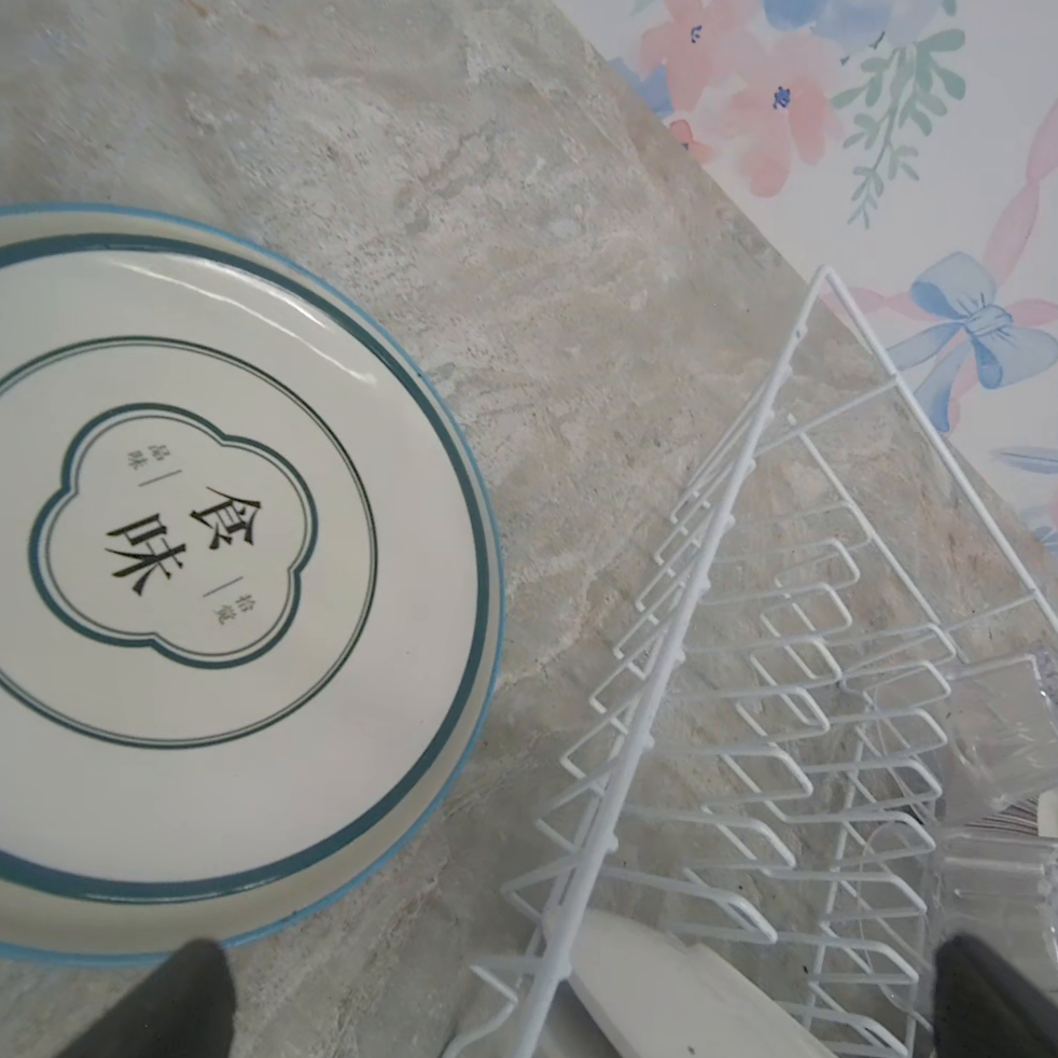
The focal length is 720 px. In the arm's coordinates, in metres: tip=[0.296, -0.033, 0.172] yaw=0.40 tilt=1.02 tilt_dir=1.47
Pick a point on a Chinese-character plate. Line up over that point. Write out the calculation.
Chinese-character plate: pixel (80, 564)
Where the gripper would land: (255, 927)
Offset right in the image ≈ -0.059 m
Offset up in the image ≈ 0.090 m
Image right, in the arm's axes = (cos(yaw), sin(yaw)) = (cos(0.40), sin(0.40)) = (0.921, 0.389)
Image up, in the arm's axes = (-sin(yaw), cos(yaw)) = (-0.389, 0.921)
Move = offset right · image right + offset up · image up = -0.059 · (0.921, 0.389) + 0.090 · (-0.389, 0.921) = (-0.089, 0.060) m
Goal = tip + move = (0.296, -0.033) + (-0.089, 0.060) = (0.207, 0.027) m
Length of the move = √((-0.089)² + 0.060²) = 0.107 m
Lined up already (within 0.02 m)? 0.107 ≥ 0.02, so no
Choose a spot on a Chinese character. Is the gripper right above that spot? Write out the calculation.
Chinese character: pixel (144, 532)
Where the gripper would land: (255, 927)
Offset right in the image ≈ -0.045 m
Offset up in the image ≈ 0.102 m
Image right, in the arm's axes = (cos(yaw), sin(yaw)) = (cos(0.40), sin(0.40)) = (0.921, 0.389)
Image up, in the arm's axes = (-sin(yaw), cos(yaw)) = (-0.389, 0.921)
Move = offset right · image right + offset up · image up = -0.045 · (0.921, 0.389) + 0.102 · (-0.389, 0.921) = (-0.081, 0.076) m
Goal = tip + move = (0.296, -0.033) + (-0.081, 0.076) = (0.215, 0.043) m
Length of the move = √((-0.081)² + 0.076²) = 0.111 m
Lined up (within 0.02 m)? 0.111 ≥ 0.02, so no
